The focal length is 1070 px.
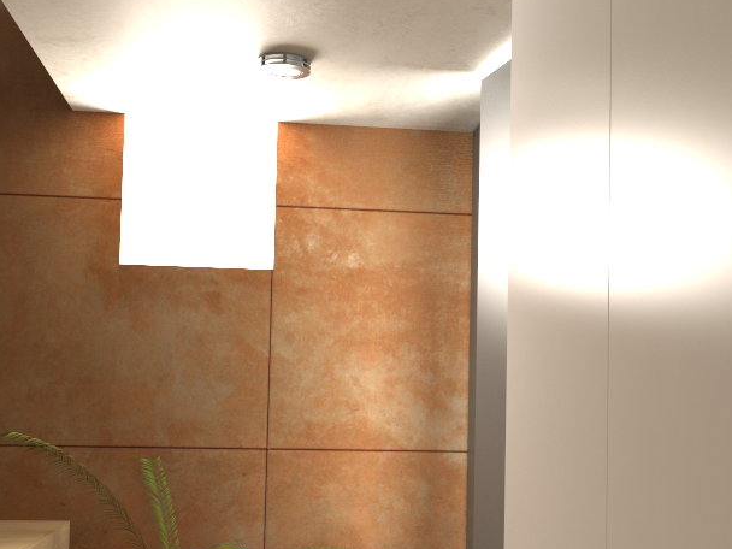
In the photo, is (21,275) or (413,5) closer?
(413,5)

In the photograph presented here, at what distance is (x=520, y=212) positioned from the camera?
8.66 ft

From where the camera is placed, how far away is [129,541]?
4.12 meters

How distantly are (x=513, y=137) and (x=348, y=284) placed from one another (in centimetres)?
168

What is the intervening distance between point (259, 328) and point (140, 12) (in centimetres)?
148

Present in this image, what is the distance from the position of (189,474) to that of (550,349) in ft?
7.36

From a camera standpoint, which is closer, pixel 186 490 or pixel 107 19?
pixel 107 19

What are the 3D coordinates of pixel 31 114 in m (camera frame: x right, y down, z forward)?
(-1.31, -0.62, 4.27)

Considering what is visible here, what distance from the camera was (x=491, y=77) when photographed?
352cm

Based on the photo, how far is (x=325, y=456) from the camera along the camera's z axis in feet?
13.9

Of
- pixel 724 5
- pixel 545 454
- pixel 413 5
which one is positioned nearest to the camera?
pixel 724 5

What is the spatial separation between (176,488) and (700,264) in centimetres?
301

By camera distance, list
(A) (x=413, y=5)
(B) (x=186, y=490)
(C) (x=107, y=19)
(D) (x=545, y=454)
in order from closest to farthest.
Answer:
(D) (x=545, y=454) < (A) (x=413, y=5) < (C) (x=107, y=19) < (B) (x=186, y=490)

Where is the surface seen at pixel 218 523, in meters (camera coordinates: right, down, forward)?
(-0.58, 0.97, 4.16)

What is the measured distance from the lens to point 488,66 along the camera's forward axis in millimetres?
3566

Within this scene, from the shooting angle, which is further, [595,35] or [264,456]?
[264,456]

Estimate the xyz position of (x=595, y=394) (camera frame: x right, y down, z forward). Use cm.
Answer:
(43, 23, 200)

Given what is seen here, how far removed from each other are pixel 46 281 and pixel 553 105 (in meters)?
2.49

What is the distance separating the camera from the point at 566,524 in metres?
2.14

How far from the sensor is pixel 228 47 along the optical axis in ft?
11.3

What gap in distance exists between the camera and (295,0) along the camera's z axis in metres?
3.03

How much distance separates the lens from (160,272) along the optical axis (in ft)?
13.9

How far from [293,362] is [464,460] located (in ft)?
2.61
